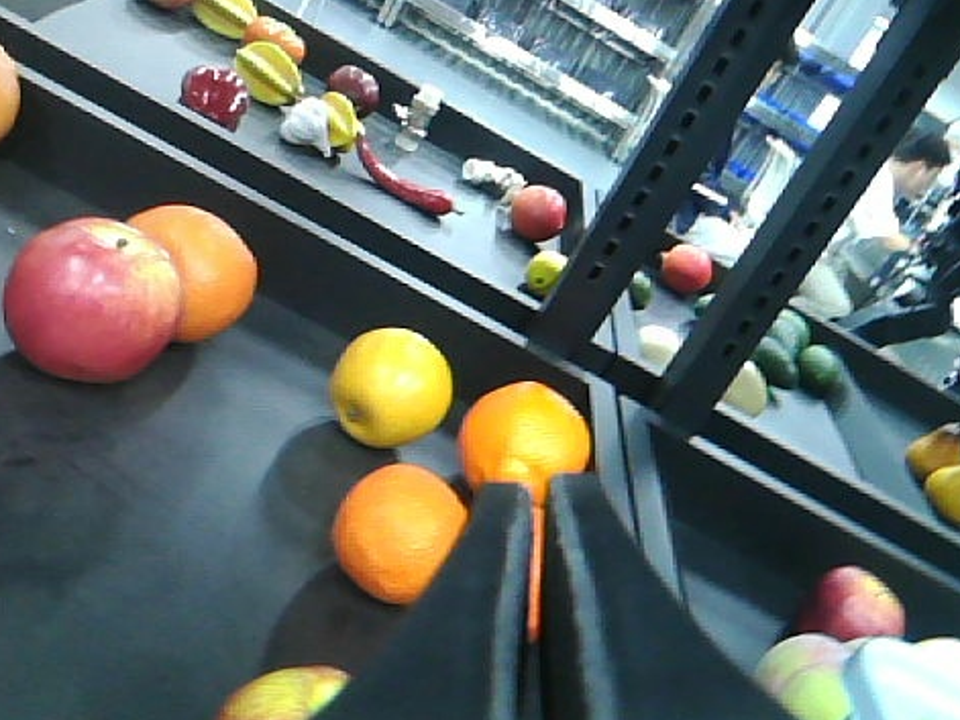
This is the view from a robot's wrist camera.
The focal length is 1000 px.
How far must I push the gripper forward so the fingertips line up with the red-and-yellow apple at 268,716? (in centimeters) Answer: Something like 18.2 centimeters.
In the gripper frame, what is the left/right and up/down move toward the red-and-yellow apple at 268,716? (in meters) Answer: Shift 0.092 meters left and 0.202 meters down.
